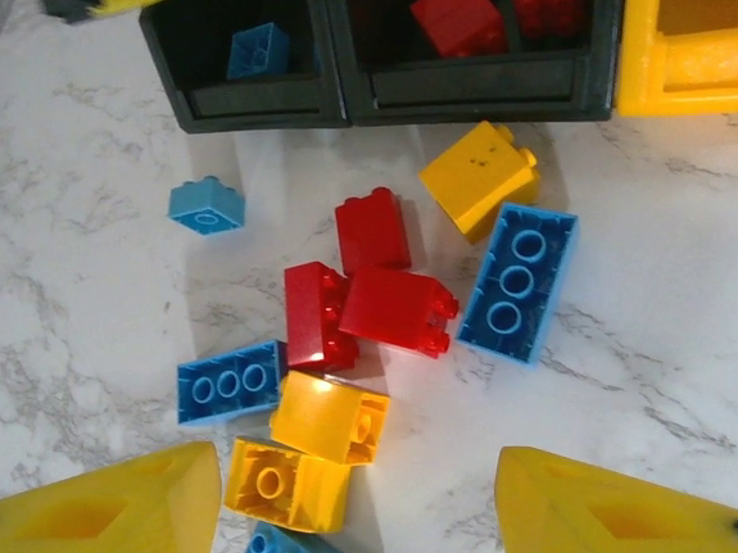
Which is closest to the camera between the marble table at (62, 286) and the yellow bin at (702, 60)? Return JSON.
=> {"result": "yellow bin"}
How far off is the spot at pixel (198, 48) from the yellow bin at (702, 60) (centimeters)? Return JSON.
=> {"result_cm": 26}
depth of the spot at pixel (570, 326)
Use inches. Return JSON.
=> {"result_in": 8}
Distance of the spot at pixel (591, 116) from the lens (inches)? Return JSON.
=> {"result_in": 8}
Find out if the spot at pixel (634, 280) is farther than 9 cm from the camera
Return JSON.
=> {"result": true}
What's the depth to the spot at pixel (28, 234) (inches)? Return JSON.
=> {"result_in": 16}
